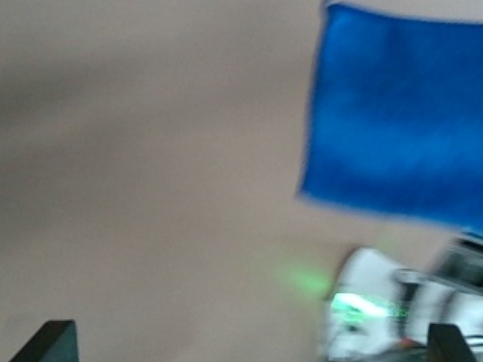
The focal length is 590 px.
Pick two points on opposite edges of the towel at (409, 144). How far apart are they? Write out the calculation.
Actual size ≈ 14.3 cm
Endpoints: (396, 215), (433, 20)
Apparent size = sqrt((433 - 396)^2 + (215 - 20)^2) = 198 px
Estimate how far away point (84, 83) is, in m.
0.552
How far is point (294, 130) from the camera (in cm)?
87.2
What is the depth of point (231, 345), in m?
0.861
